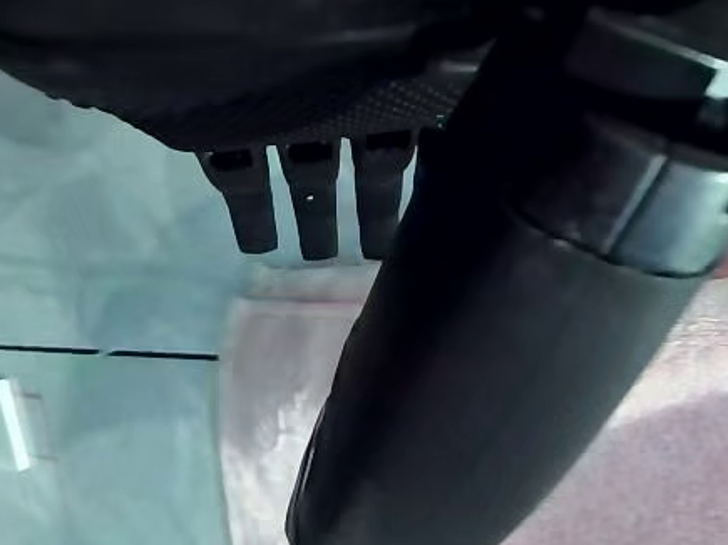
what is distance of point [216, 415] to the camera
Around 12.1 in.
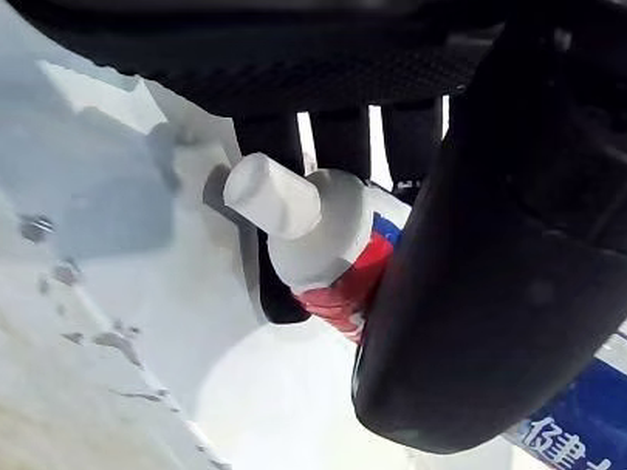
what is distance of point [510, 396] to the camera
Around 2.5 in.
